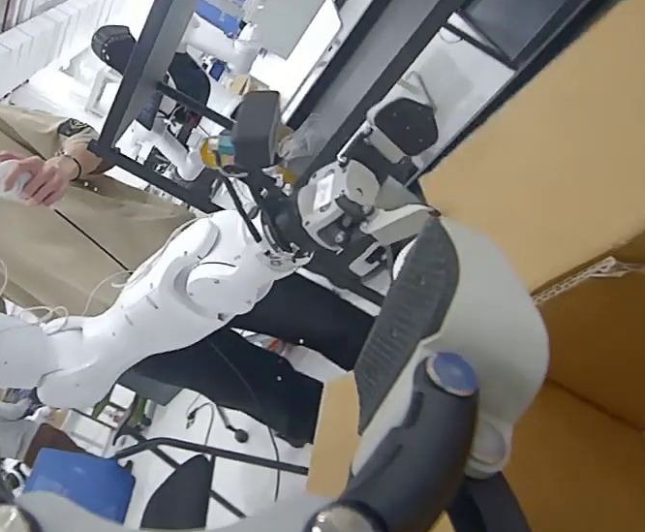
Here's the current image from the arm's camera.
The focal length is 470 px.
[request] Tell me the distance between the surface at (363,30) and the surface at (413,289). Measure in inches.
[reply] Approximately 31.2 inches.
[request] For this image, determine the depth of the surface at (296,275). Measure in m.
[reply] Approximately 0.977 metres.
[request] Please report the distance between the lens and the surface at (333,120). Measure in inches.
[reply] Approximately 27.7 inches.
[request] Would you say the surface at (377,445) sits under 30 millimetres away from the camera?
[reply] Nope.
